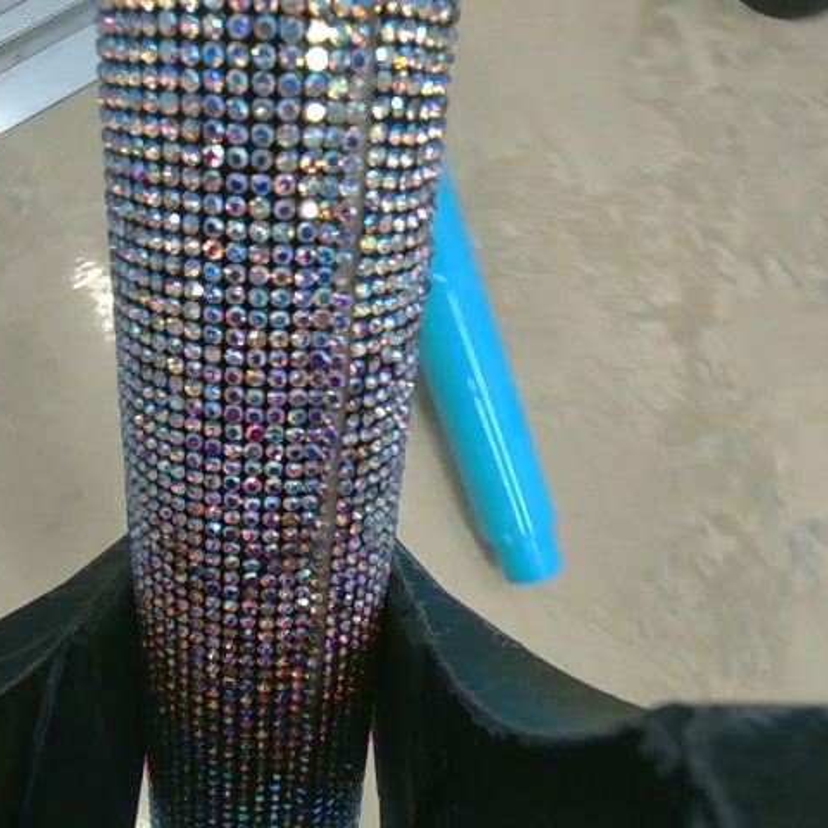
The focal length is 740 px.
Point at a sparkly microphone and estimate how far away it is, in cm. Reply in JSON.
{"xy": [271, 95], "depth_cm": 6.8}
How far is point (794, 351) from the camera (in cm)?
35.2
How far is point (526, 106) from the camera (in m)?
0.32
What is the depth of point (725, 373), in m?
0.34
